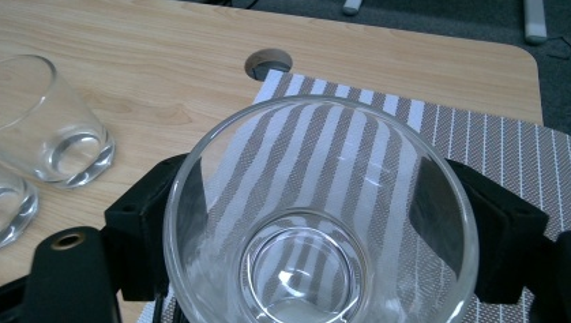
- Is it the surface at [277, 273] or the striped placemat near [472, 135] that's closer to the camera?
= surface at [277, 273]
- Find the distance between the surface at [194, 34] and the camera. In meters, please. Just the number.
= 0.342
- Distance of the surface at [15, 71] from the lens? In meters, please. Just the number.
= 0.216
